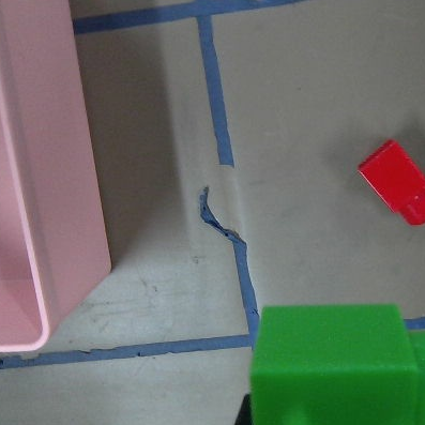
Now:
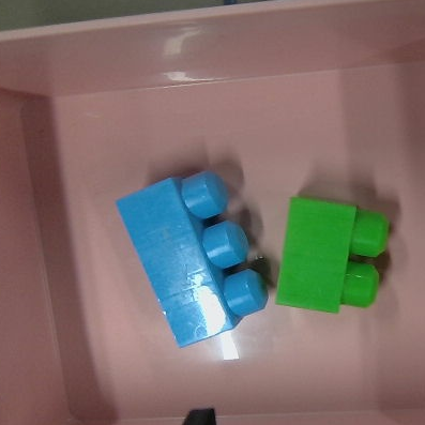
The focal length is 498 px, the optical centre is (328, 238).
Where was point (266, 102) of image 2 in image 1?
out of view
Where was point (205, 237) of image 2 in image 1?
out of view
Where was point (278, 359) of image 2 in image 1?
out of view
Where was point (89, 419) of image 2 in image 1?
out of view
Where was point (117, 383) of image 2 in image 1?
out of view
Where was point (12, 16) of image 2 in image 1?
out of view
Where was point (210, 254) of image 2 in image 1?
out of view
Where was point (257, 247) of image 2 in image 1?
out of view
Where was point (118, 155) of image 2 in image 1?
out of view
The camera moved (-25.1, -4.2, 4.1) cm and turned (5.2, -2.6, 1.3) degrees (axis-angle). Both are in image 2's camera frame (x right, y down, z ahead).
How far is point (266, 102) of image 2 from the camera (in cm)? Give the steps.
In image 1: out of view, so can't triangulate
Depth: about 31.3 cm
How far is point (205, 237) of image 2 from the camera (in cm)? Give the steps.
In image 1: out of view, so can't triangulate
Depth: about 30.0 cm
